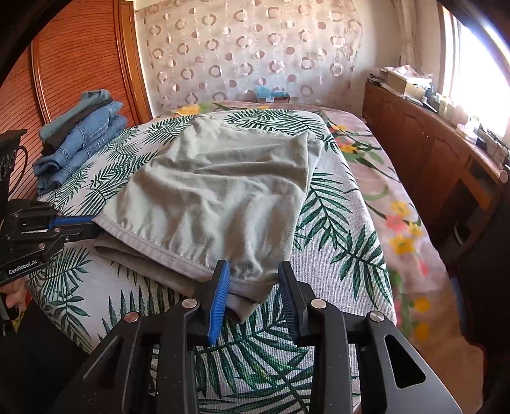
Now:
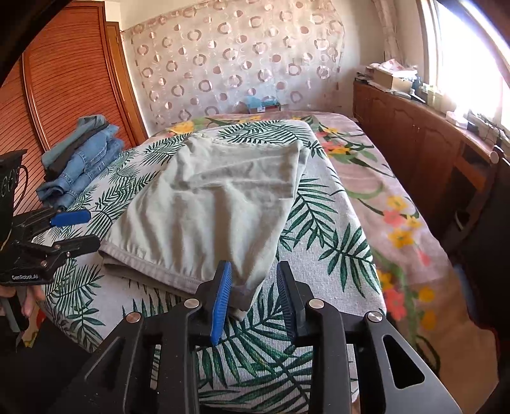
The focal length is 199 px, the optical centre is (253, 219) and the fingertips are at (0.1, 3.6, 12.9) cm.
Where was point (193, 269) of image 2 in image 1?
[196, 253]
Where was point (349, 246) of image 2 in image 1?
[363, 251]
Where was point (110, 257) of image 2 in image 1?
[101, 236]
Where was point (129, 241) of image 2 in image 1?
[124, 217]
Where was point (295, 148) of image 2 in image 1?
[308, 140]
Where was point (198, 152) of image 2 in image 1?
[204, 133]
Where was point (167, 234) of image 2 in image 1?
[167, 214]
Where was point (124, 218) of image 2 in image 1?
[121, 194]
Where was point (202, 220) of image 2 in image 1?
[206, 203]
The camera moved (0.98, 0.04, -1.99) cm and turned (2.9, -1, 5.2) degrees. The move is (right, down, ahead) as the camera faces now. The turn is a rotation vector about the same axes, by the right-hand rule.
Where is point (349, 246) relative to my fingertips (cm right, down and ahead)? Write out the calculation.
Same point in image 1: (363, 251)
Lens distortion: too large to triangulate
Depth: about 16.0 cm
Right of the camera: about 8.5 cm
Down from the camera: about 2.4 cm
From the fingertips = (right, down, depth) - fingertips = (8.5, 2.4, 16.0) - (0.1, 3.6, 12.9) = (8.4, -1.2, 3.1) cm
Between the fingers? no
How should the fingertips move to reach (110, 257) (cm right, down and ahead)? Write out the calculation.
Same point in image 1: (101, 236)
Lens distortion: too large to triangulate
Depth: about 17.1 cm
Right of the camera: about -15.4 cm
Down from the camera: about 4.1 cm
From the fingertips = (right, down, depth) - fingertips = (-15.4, 4.1, 17.1) - (0.1, 3.6, 12.9) = (-15.5, 0.5, 4.2) cm
Between the fingers? no
